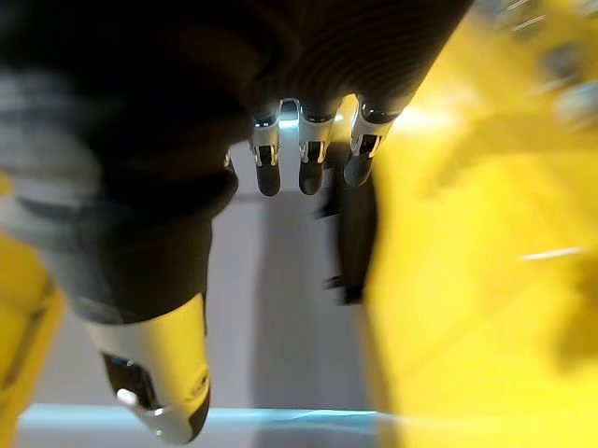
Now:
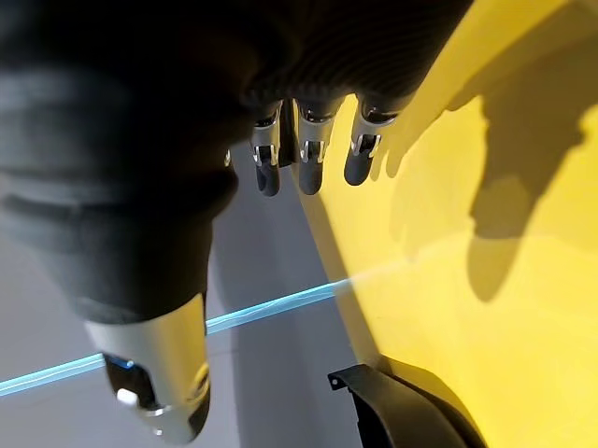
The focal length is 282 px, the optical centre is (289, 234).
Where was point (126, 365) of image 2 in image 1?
on the gripper
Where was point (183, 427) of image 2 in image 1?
on the gripper
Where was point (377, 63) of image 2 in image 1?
on the gripper
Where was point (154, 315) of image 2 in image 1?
on the gripper
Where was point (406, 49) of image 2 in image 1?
on the gripper
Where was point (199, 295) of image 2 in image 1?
on the gripper
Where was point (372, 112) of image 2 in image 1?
on the gripper
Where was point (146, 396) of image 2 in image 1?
on the gripper
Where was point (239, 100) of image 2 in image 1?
on the gripper
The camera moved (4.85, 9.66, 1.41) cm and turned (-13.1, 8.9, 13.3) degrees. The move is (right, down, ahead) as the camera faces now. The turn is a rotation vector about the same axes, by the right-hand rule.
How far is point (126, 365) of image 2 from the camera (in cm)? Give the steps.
Same point in image 1: it moves with the camera, so can't triangulate
Depth ≈ 7.2 cm
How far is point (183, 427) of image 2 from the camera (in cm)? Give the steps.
Same point in image 1: it moves with the camera, so can't triangulate
Depth ≈ 9.4 cm
